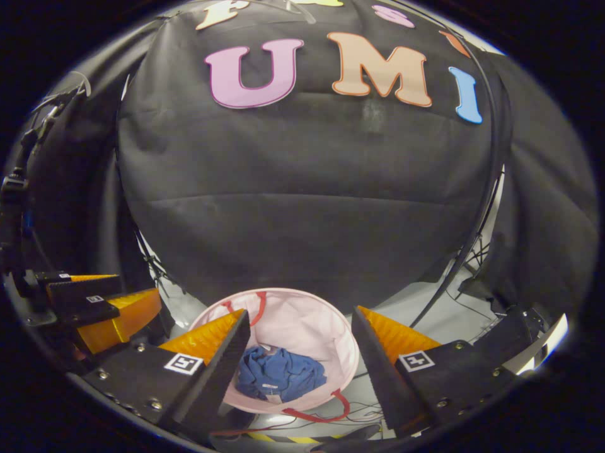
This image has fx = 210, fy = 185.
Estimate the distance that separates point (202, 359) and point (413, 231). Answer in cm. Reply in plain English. As the crow flies, point (202, 359) to point (413, 231) is 76.3 cm.
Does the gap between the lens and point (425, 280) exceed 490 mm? yes
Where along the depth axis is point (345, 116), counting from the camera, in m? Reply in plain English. The range from the camera to point (345, 116) is 0.469 m.
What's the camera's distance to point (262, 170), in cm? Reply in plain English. Measured from the camera, point (262, 170) is 53.4 cm away.
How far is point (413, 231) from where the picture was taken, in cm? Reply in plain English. From the lens, point (413, 231) is about 67.2 cm away.
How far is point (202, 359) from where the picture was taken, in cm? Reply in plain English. The range from the camera to point (202, 359) is 6.6 cm.
